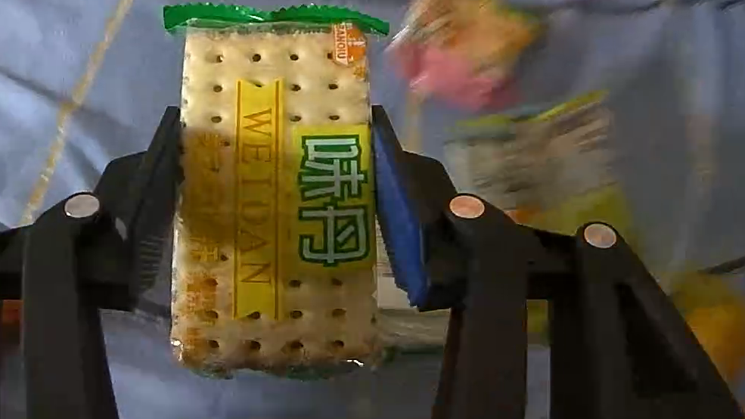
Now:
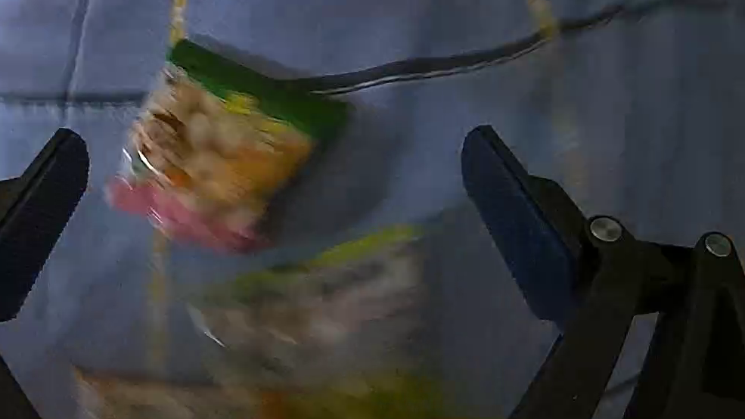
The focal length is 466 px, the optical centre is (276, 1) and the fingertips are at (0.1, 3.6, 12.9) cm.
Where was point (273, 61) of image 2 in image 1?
out of view
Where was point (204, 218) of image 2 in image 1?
[467, 71]
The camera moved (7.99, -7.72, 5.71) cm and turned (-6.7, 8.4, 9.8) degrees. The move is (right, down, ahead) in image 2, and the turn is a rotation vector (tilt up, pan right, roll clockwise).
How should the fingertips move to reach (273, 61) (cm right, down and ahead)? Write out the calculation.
Match in image 1: out of view, so can't triangulate
Estimated depth: about 18.6 cm
Right of the camera = (x - centre x) * depth / focal length = (273 - 276) * 18.6 / 466 = -0.1 cm
Down from the camera = (y - centre y) * depth / focal length = (61 - 1) * 18.6 / 466 = 2.4 cm
From the fingertips = (right, down, depth) - fingertips = (-0.1, 2.4, 18.6) - (0.1, 3.6, 12.9) = (-0.2, -1.2, 5.7) cm
Is that point where the fingertips would close? no
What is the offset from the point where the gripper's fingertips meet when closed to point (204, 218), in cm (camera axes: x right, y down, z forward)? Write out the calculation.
Match in image 1: (467, 71)
Lens distortion: noticeable, but triangulation still works here
With the camera's turn undone = (467, 71) rotated by (6.7, -8.4, -9.8) degrees = (394, -12)
Shift in y = -12 - 218 = -230 px
Pixels from centre = -12 - 1 = -13 px
Depth = (focal length * move down - pixels from centre * move ahead) / shift = (466 * (-7.72) - (-13) * 5.71) / (-230) = (-3597.52 - (-74.23)) / (-230) = -3523.29 / (-230) = 15.3 cm
Right of the camera: about -2.6 cm
Down from the camera: about 7.8 cm
From the fingertips = (right, down, depth) - fingertips = (-2.6, 7.8, 15.3) - (0.1, 3.6, 12.9) = (-2.7, 4.2, 2.4) cm
Is that point where the fingertips would close? no
